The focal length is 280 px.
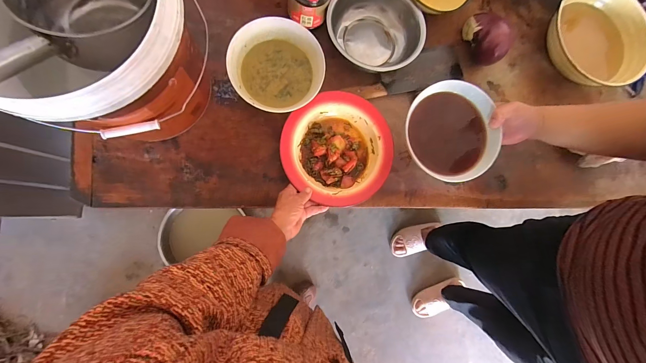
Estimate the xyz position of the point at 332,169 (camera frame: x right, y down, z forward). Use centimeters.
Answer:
(1.9, -2.5, 57.2)

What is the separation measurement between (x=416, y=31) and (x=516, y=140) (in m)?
0.291

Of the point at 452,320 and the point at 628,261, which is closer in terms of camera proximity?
the point at 628,261

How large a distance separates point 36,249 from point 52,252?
59 millimetres

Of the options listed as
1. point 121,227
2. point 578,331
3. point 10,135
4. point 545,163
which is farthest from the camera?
point 121,227

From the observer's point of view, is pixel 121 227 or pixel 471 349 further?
pixel 471 349

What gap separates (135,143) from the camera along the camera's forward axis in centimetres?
54.3

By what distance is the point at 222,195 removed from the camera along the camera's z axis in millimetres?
572

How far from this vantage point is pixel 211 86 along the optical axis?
55.9cm

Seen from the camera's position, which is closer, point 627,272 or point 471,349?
point 627,272

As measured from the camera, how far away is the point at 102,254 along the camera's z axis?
104.8cm

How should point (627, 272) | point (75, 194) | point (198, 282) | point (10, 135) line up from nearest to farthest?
point (198, 282) → point (627, 272) → point (75, 194) → point (10, 135)

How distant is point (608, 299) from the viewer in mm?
380

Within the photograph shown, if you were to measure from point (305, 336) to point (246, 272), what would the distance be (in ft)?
0.473

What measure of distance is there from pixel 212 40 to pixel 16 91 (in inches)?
12.47

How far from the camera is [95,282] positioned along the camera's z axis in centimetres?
102.2

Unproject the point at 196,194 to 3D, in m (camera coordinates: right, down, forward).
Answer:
(-0.256, 0.026, 0.564)

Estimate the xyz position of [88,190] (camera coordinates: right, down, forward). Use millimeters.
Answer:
(-445, 17, 528)

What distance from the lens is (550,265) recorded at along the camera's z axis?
19.79 inches

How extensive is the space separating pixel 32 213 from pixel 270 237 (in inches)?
33.75

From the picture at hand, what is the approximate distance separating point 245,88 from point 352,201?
302mm

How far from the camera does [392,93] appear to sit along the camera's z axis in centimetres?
62.1

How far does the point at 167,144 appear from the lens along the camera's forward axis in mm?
551
